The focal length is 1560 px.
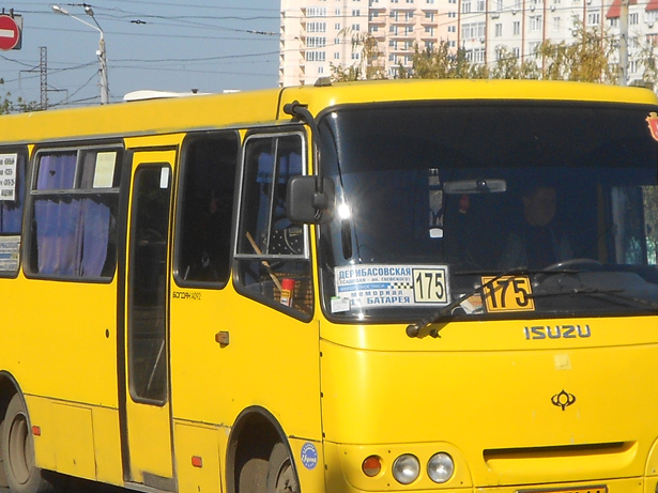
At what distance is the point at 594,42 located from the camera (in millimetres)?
54118

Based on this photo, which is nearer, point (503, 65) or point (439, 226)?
point (439, 226)

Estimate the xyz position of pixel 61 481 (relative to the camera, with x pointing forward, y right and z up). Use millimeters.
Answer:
(11192, -1917, -1687)

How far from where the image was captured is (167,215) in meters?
9.41

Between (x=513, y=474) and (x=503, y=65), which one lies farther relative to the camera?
(x=503, y=65)

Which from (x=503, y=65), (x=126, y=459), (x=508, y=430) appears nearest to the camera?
(x=508, y=430)

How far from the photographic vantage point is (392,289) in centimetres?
768

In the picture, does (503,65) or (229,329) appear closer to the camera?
(229,329)

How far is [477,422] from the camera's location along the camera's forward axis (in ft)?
25.0

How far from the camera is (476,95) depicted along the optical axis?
26.8 feet

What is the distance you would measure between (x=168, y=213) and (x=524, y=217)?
95.4 inches

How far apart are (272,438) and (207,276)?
1014 mm

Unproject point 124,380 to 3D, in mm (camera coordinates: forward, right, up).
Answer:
(9717, -1271, -832)

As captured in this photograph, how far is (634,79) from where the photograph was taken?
200 feet

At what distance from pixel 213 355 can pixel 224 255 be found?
57 cm

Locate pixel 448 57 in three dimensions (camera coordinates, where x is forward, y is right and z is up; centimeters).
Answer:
(5947, 455, 719)

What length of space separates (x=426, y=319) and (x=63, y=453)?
153 inches

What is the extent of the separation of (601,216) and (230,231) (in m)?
2.07

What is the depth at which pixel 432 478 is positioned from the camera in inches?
298

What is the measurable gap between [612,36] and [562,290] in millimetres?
49771

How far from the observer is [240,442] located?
28.4 feet

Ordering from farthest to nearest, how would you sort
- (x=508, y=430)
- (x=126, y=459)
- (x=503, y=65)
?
(x=503, y=65)
(x=126, y=459)
(x=508, y=430)

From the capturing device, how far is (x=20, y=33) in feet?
123
